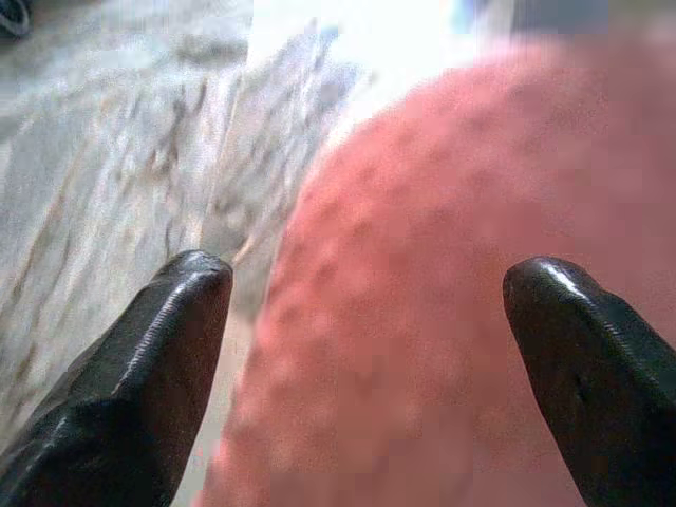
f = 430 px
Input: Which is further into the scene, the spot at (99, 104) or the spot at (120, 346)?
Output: The spot at (99, 104).
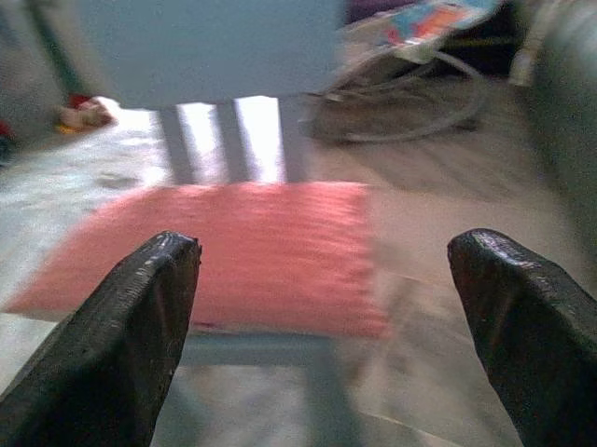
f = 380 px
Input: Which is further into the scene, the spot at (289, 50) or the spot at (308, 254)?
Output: The spot at (289, 50).
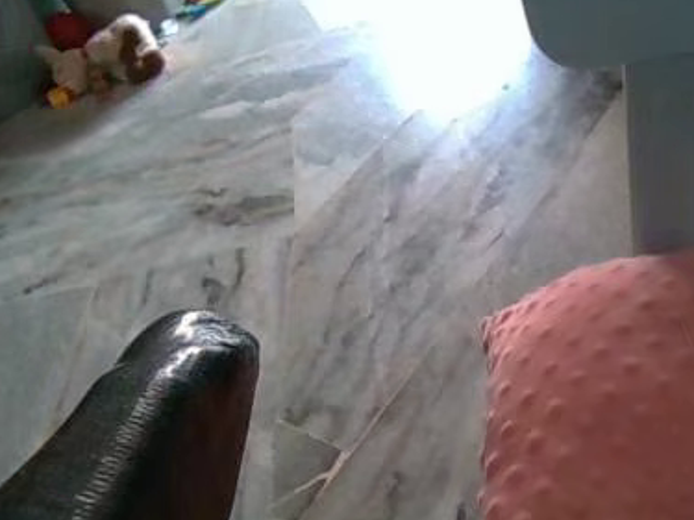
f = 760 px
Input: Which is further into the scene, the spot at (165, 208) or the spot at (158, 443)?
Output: The spot at (165, 208).
